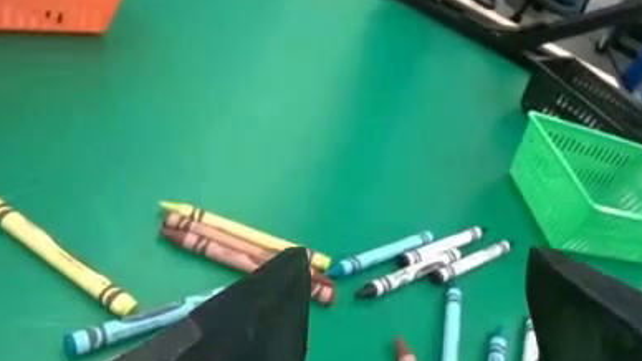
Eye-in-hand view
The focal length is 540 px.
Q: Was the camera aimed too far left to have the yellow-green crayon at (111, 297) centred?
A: no
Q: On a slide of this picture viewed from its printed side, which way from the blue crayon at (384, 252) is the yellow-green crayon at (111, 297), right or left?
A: left
